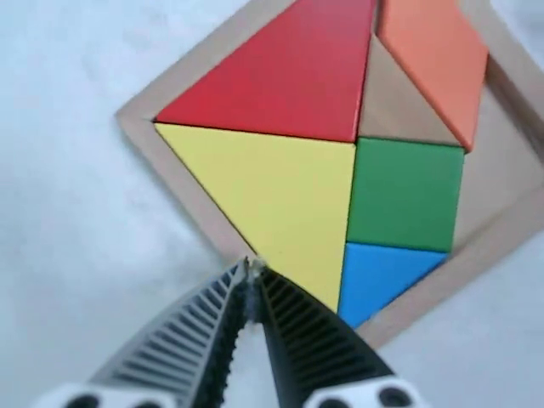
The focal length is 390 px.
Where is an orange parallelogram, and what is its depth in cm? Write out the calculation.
Pixel: (433, 59)
Edge pixels: (414, 83), (478, 35)
Size in pixels = sqrt((478 - 414)**2 + (83 - 35)**2) = 80 px
Real size ~ 2.4 cm
Distance from the camera = focal length * real size / size in pixels = 390 * 2.4 / 80 = 11.7 cm
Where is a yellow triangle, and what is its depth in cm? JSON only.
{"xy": [272, 195], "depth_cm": 12.1}
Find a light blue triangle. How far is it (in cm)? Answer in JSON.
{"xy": [378, 275], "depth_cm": 12.1}
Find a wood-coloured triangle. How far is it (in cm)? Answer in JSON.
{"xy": [399, 102], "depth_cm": 11.8}
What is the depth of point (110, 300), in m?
0.136
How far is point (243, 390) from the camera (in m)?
0.138
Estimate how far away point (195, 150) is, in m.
0.122
